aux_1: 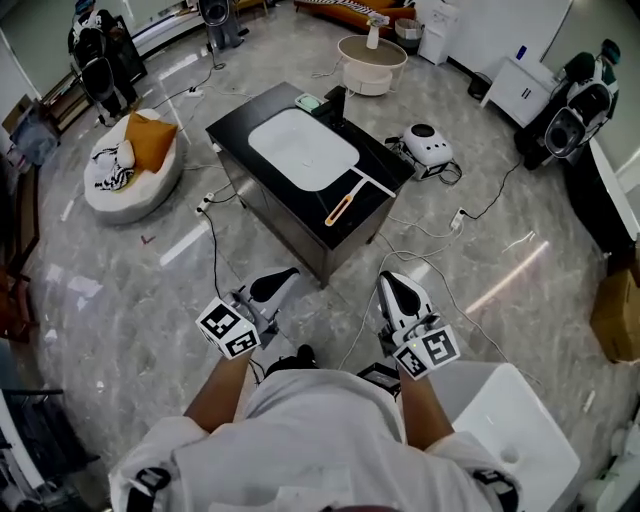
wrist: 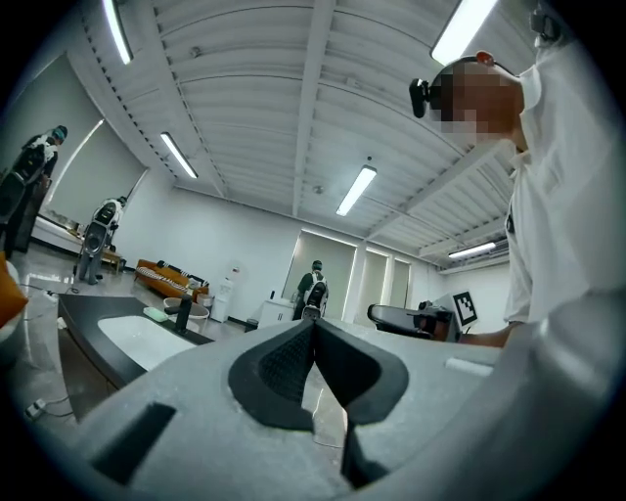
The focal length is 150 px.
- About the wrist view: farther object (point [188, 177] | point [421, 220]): point [188, 177]
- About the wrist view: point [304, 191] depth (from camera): 2.91 metres
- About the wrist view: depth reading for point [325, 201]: 3.06 metres
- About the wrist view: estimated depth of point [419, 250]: 3.91 metres
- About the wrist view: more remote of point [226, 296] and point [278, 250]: point [278, 250]
